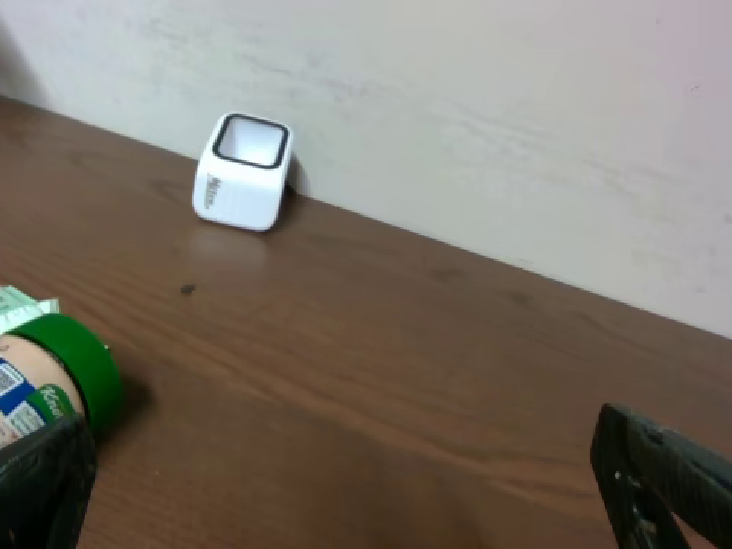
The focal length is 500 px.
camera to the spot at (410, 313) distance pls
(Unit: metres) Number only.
0.453
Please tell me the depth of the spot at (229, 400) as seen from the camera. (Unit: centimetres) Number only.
30.9
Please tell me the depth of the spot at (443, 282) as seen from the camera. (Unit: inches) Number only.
20.5
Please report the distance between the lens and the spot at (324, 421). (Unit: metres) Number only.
0.317
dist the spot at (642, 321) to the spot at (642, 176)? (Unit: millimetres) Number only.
162
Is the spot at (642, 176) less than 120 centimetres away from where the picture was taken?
Yes.
